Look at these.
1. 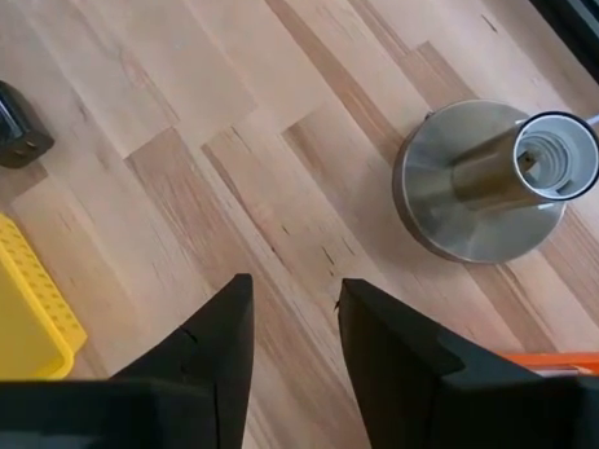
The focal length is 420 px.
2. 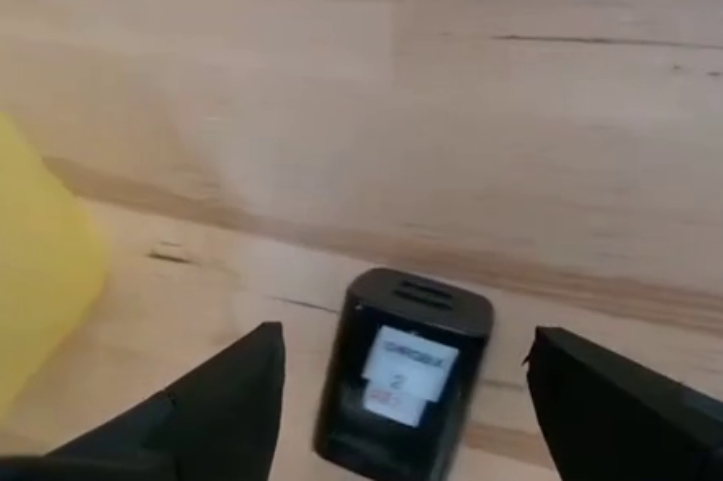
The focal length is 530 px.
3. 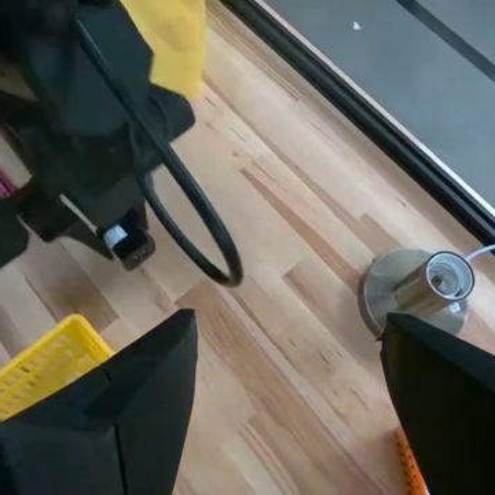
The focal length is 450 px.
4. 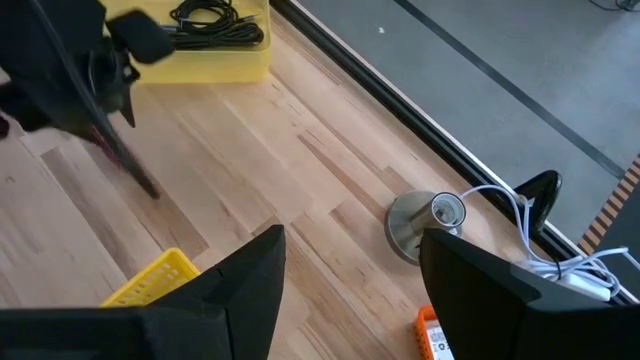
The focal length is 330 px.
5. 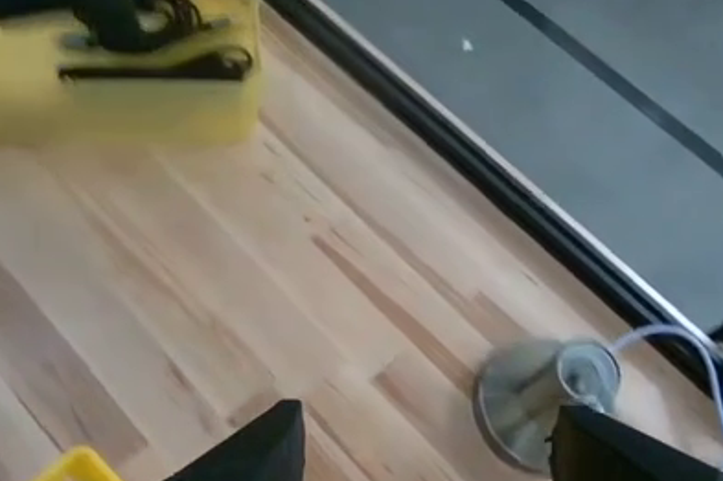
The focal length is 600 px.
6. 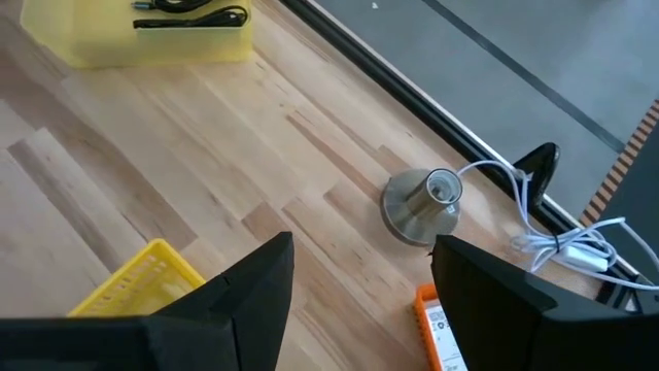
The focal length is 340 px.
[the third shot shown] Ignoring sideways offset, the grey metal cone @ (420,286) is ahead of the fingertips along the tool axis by 0.239 m.
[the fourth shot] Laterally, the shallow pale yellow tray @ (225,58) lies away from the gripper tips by 0.152 m left.
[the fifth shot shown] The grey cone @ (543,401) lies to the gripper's right.
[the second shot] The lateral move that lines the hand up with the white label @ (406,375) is 0.002 m left.
